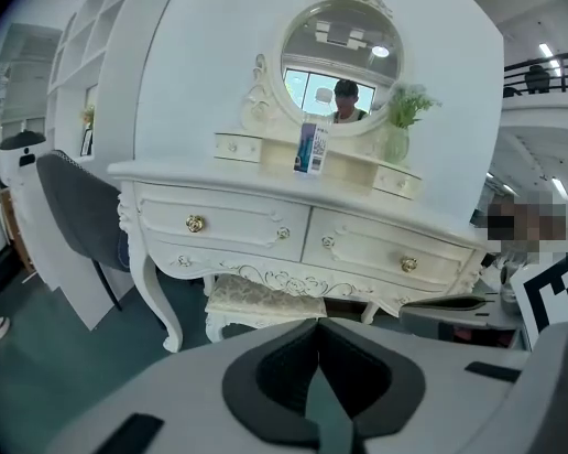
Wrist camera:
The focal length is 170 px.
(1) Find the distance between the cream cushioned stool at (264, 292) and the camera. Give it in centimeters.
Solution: Approximately 48 cm
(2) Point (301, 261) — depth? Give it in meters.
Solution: Approximately 0.33 m
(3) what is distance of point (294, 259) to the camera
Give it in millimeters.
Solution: Approximately 330 mm
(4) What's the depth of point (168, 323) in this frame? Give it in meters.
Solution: Approximately 0.53 m
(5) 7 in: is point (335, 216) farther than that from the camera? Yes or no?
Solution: Yes
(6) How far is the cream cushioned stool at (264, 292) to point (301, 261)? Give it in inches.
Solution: Approximately 8 in
